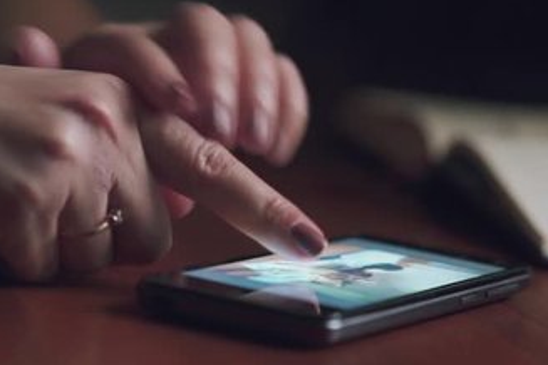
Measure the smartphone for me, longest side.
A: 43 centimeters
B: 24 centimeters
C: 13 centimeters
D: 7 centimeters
C
